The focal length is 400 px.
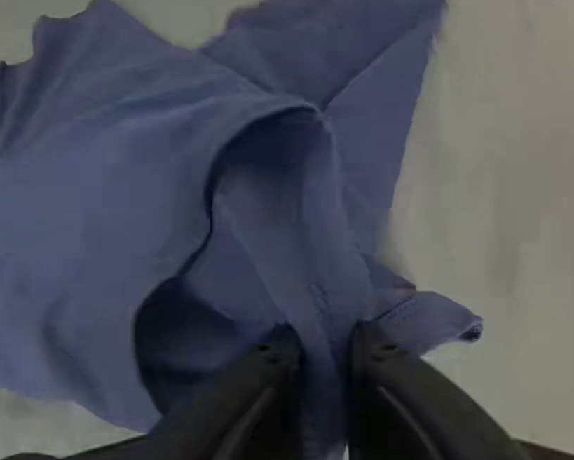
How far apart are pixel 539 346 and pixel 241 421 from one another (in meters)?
0.128

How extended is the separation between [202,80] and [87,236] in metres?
0.117

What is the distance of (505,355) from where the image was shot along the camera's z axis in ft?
0.466

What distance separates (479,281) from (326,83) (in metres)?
0.132

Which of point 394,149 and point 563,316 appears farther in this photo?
point 394,149

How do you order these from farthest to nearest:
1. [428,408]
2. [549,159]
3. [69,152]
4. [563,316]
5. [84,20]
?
[84,20], [69,152], [549,159], [563,316], [428,408]

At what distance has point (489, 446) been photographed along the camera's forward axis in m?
0.058

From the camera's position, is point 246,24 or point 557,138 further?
point 246,24

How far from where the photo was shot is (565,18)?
0.609ft

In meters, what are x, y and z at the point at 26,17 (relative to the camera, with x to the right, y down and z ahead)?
(-0.346, -0.253, 0.393)

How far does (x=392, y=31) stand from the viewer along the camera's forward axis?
21.3 cm

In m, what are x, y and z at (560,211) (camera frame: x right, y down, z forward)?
(0.124, -0.004, 0.154)

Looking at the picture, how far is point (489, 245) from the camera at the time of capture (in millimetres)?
159

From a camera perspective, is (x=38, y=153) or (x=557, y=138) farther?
(x=38, y=153)

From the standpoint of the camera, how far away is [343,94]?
19.8 centimetres

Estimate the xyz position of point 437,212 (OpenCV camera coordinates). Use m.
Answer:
(0.068, -0.007, 0.171)

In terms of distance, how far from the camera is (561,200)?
15.5cm

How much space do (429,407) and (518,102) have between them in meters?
0.174

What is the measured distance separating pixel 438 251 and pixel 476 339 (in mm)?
42

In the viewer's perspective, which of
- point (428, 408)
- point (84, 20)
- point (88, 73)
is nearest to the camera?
point (428, 408)

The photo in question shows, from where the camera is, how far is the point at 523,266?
152mm

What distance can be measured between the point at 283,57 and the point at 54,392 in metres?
0.239

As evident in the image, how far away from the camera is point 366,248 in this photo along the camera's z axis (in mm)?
174
